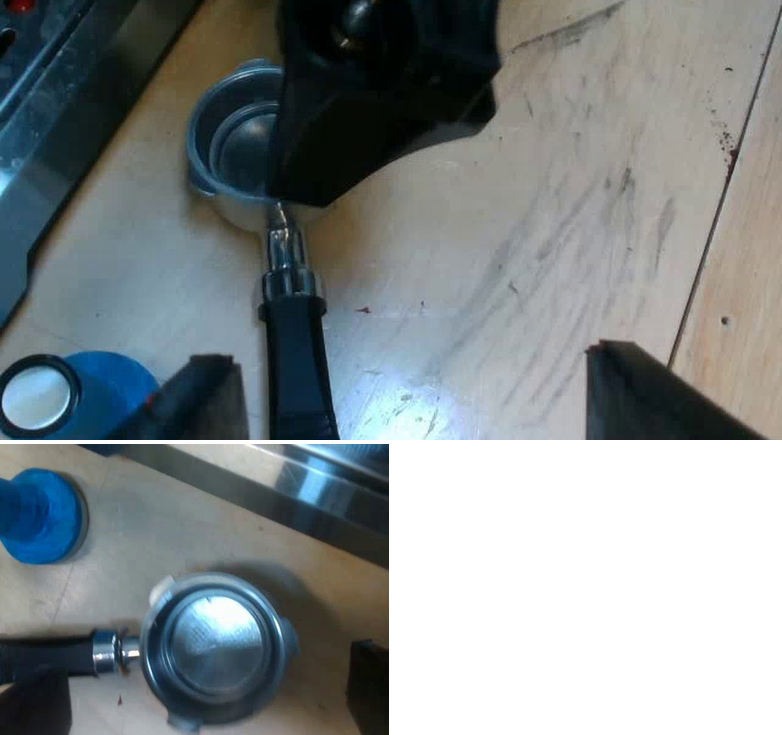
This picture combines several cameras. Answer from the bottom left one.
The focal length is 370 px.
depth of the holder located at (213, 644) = 160 mm
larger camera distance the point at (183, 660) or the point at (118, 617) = the point at (118, 617)
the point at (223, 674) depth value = 159 mm
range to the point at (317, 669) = 173 mm
